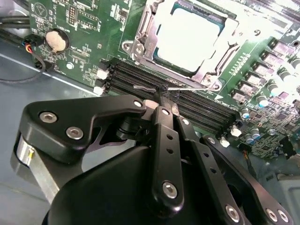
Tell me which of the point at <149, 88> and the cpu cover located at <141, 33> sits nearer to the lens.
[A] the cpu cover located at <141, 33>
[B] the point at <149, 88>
[A] the cpu cover located at <141, 33>
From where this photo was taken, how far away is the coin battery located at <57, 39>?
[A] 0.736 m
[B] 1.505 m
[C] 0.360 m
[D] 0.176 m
[D] 0.176 m
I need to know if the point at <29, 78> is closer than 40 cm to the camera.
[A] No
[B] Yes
[B] Yes
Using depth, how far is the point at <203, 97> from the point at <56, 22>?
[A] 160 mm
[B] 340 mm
[A] 160 mm
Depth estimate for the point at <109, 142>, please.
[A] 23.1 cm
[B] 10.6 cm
[B] 10.6 cm
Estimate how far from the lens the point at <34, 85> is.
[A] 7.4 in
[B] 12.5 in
[A] 7.4 in
